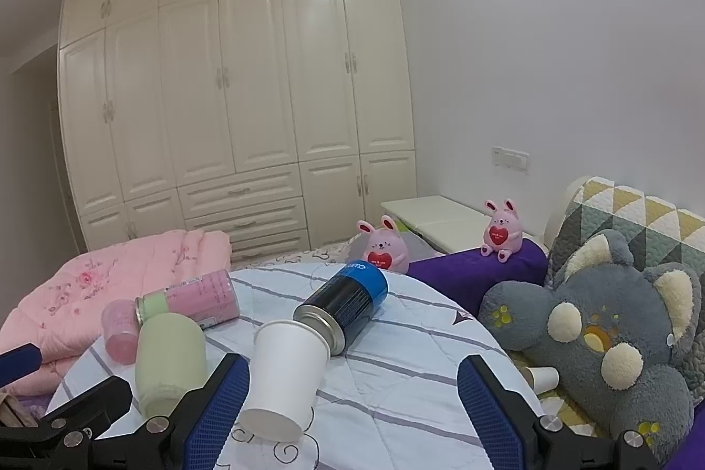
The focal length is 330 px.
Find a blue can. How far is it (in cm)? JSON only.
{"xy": [344, 304], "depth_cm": 32.9}
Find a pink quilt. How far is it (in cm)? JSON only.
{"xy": [107, 273], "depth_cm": 102.8}
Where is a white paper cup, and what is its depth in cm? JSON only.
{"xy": [291, 354], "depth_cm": 25.8}
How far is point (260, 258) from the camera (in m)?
2.085
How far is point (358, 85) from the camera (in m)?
1.807
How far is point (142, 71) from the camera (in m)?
1.380
